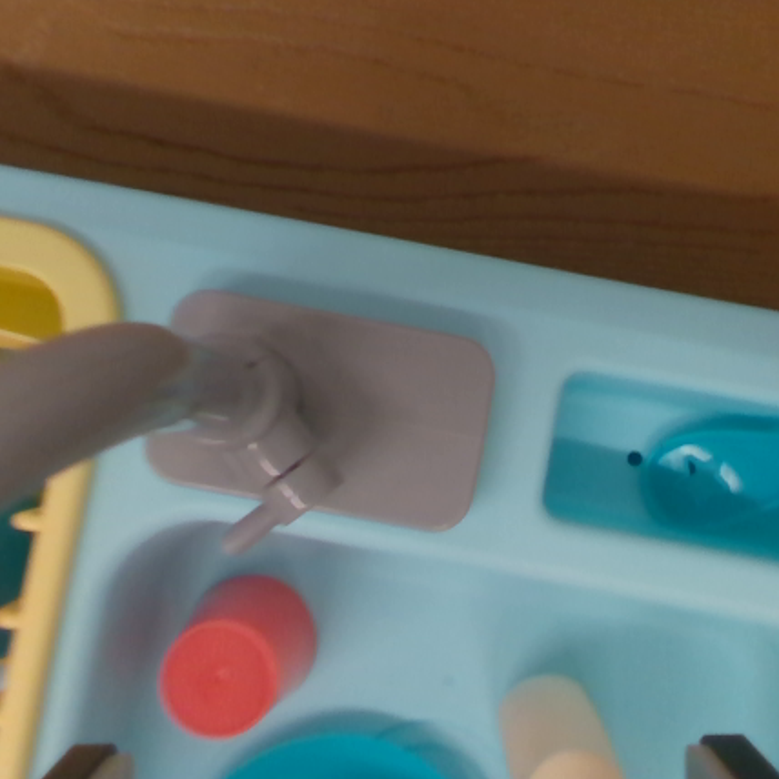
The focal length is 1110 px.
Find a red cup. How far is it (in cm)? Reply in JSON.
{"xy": [244, 652], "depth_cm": 29.6}
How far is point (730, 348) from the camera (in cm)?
29.5
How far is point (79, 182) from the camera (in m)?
0.29
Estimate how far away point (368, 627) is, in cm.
35.1
